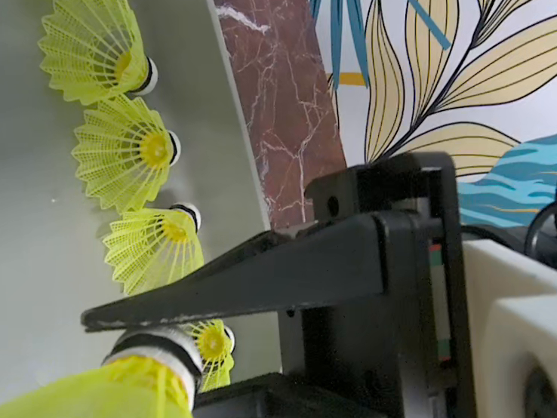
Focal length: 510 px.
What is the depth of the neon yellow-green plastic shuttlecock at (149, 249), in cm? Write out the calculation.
Actual size: about 6.3 cm
Opposite edges: (107, 256), (199, 242)
Size in pixels = sqrt((199 - 107)^2 + (256 - 242)^2) = 93 px
Depth = focal length * actual size / size in pixels = 510 * 6.3 / 93 = 34.5 cm
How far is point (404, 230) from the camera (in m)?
0.135
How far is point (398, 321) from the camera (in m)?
0.134
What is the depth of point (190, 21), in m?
0.350
